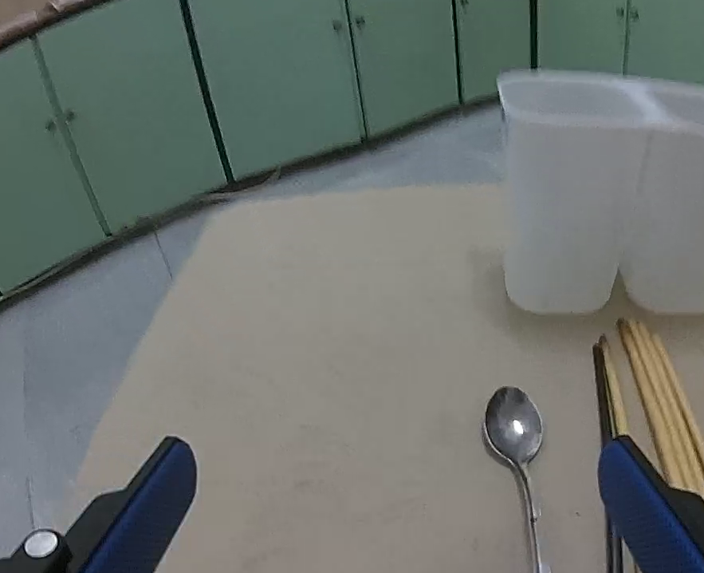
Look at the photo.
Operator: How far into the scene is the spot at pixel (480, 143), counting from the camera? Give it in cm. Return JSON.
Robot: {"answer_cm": 165.4}
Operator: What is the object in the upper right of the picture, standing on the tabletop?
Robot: It is a white plastic holder with two compartments.
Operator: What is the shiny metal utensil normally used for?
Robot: Eating or stirring food
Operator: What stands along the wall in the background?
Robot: A row of green cabinets
